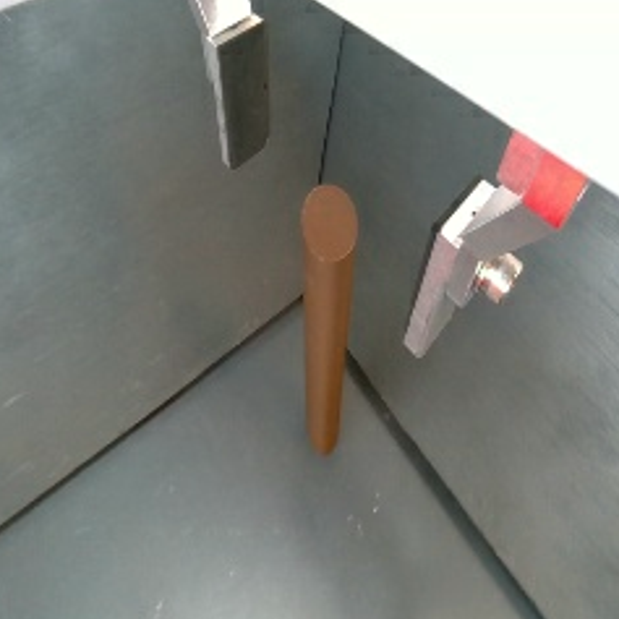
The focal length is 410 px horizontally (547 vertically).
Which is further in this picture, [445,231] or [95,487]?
[95,487]

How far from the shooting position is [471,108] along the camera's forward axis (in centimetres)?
27.0

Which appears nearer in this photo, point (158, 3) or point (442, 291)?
point (442, 291)

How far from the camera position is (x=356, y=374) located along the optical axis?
31.0cm

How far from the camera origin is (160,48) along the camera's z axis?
0.272m

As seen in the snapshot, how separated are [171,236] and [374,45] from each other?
0.188m

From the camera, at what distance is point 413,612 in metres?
0.238

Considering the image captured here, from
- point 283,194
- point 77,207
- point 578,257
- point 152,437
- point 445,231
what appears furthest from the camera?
point 283,194

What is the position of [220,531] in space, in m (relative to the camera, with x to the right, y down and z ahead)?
(-0.057, 0.106, 0.259)

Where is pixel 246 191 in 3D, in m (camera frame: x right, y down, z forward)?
(-0.047, -0.066, 0.307)

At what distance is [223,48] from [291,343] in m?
0.225

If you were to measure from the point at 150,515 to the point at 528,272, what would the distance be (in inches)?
10.31

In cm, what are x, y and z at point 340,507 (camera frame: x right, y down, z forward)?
(2.0, 9.7, 26.6)

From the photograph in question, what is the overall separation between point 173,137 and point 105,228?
0.216 feet

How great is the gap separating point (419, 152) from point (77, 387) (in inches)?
10.30

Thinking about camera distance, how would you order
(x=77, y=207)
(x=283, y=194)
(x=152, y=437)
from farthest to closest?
(x=283, y=194) > (x=152, y=437) > (x=77, y=207)

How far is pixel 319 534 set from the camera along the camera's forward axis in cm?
25.8

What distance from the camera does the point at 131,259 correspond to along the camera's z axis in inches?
10.81

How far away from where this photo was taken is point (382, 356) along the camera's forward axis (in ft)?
0.956

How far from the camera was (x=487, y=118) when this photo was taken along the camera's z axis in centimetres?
26.5

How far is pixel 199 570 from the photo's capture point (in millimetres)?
248

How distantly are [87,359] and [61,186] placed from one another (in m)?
0.085
